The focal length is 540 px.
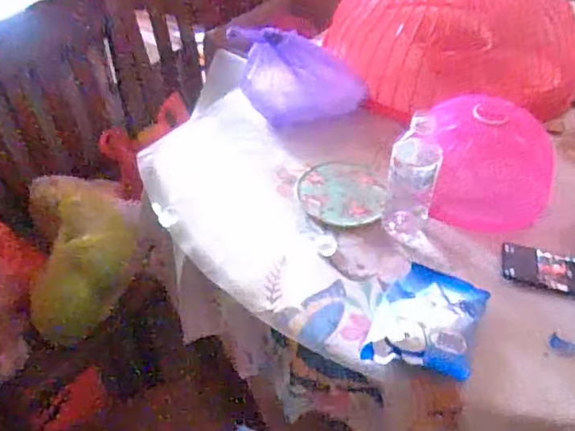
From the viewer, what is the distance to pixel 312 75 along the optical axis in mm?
1022

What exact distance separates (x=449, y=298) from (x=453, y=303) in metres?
0.012

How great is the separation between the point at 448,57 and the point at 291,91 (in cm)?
31.7

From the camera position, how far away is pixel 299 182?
2.983 ft

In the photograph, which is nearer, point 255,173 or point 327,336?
point 327,336

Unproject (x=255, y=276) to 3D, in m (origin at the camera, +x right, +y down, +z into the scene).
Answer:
(-0.047, 0.088, 0.792)

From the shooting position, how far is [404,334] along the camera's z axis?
0.676 m

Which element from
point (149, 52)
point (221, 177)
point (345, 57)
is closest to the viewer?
point (221, 177)

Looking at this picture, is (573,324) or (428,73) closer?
(573,324)

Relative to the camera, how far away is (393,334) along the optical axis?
678 mm

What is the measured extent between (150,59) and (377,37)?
65.3cm

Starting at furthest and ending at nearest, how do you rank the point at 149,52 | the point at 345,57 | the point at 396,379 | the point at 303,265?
the point at 149,52 → the point at 345,57 → the point at 303,265 → the point at 396,379

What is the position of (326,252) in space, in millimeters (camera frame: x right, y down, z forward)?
(59, 56, 826)

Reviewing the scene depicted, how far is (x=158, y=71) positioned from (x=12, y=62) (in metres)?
0.375

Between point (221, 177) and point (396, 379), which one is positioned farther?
point (221, 177)

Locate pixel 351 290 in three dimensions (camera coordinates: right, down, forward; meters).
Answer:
(0.090, 0.107, 0.769)

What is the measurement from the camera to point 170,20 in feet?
4.689

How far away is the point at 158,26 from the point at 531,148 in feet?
3.244

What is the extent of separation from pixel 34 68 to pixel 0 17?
123 millimetres

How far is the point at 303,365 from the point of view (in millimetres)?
747

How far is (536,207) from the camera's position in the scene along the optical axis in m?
0.891

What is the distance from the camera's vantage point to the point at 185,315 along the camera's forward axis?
37.22 inches

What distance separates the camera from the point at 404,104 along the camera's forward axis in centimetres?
105.5
